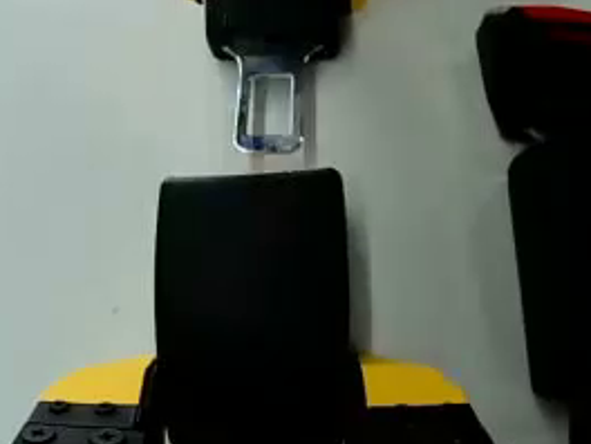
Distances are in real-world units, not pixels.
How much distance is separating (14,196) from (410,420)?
153 mm

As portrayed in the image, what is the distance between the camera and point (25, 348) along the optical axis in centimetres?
14.0

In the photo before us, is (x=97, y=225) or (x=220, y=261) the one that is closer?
(x=220, y=261)

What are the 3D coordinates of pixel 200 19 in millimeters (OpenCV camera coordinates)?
(-38, -80, 174)

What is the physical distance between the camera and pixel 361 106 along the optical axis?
0.159 meters

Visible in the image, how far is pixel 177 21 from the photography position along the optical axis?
0.572 feet

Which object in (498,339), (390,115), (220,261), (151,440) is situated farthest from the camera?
(390,115)

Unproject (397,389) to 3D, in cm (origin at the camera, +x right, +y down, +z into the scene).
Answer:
(2.2, 3.6, 9.7)

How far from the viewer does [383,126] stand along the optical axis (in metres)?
0.156

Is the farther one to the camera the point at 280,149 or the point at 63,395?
the point at 280,149

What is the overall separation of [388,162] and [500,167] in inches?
1.54

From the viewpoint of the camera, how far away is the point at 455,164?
0.151m

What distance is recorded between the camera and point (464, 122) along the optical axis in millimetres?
155

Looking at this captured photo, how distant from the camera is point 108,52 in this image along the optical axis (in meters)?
0.172

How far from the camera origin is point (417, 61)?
0.163 meters

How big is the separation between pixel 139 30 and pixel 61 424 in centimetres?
15.5

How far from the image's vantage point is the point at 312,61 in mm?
163

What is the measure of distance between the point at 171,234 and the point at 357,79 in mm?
89

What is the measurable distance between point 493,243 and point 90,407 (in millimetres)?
121

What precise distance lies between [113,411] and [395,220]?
9.9 cm

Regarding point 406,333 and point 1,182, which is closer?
point 406,333

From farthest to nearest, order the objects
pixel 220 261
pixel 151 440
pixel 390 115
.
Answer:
pixel 390 115
pixel 220 261
pixel 151 440

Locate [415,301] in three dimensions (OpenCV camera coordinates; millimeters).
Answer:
(36, 25, 140)
